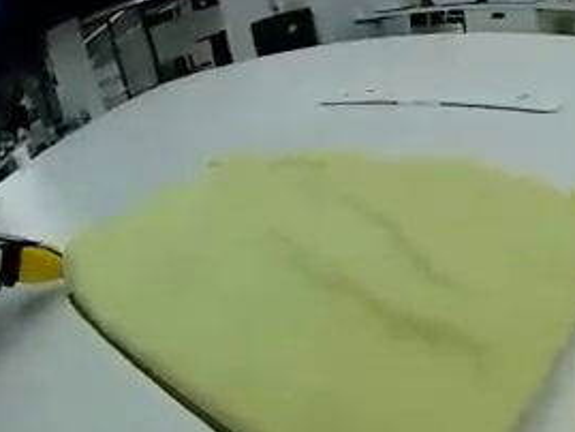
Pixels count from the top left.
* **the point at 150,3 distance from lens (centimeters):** 576
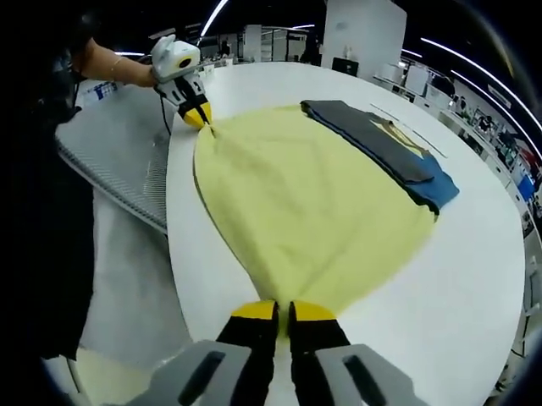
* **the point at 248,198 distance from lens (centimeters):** 17
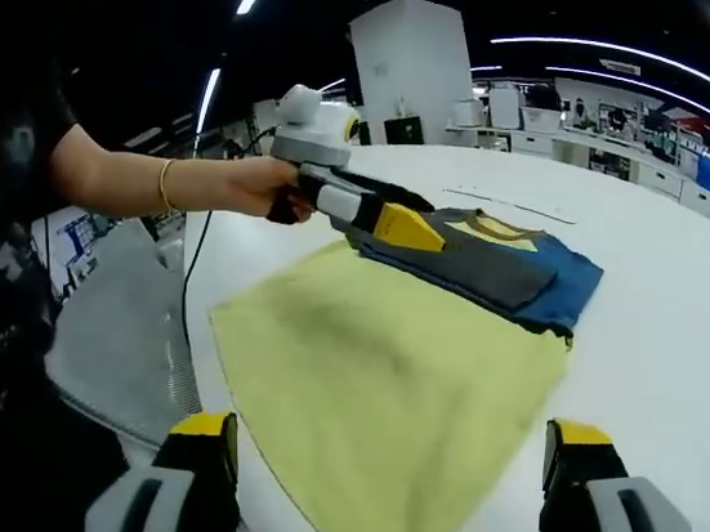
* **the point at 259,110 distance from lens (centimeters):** 528
